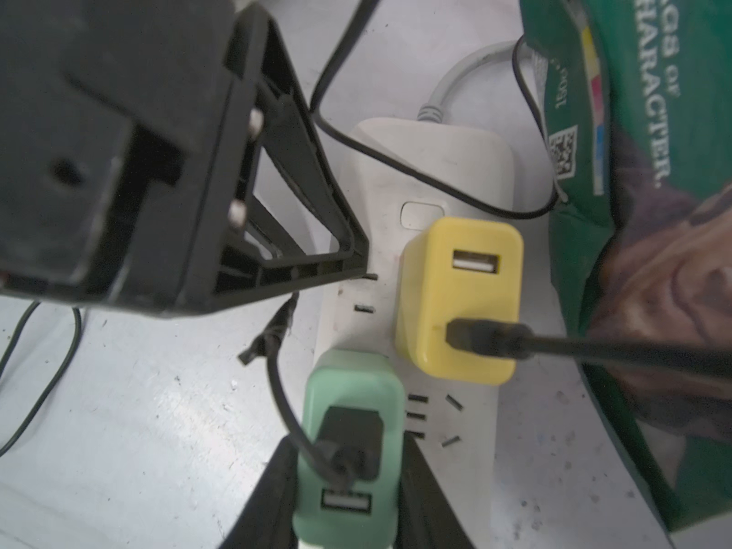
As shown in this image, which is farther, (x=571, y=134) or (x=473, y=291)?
(x=571, y=134)

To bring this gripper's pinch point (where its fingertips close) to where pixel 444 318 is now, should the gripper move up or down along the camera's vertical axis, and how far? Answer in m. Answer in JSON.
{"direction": "up", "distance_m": 0.041}

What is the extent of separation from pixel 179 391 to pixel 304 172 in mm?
121

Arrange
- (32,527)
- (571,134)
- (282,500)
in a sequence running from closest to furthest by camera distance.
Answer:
(282,500) → (571,134) → (32,527)

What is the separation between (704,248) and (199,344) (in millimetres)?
183

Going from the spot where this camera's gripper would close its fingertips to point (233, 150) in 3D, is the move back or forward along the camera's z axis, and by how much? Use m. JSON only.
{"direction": "back", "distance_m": 0.038}

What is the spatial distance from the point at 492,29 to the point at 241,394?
0.222 metres

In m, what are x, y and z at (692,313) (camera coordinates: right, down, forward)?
(0.082, 0.009, 0.082)

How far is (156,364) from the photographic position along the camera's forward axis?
0.479 ft

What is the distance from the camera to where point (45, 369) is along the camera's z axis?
0.143 metres

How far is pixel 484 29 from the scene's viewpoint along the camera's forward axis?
17.1 centimetres

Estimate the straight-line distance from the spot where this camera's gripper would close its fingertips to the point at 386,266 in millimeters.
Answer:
67

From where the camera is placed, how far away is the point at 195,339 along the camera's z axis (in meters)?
0.148

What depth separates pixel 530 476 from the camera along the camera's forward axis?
147 millimetres

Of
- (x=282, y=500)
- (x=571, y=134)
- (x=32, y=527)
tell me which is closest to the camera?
(x=282, y=500)

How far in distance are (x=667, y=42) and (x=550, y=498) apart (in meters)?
0.164

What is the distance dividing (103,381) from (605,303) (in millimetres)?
210

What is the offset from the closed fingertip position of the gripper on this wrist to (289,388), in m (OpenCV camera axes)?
(-0.033, 0.001, 0.052)

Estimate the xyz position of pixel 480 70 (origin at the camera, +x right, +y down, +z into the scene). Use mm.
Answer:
(60, -101, 167)

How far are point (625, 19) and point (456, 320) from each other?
0.281ft

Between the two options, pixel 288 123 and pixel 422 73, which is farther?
pixel 422 73

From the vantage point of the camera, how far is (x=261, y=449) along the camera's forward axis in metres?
0.143

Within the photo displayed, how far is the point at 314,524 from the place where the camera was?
7.2 cm

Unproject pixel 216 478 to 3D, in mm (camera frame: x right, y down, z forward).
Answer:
(-71, 89, 141)

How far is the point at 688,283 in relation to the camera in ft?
0.271

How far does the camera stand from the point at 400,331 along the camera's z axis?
114 millimetres

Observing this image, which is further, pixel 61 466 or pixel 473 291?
pixel 61 466
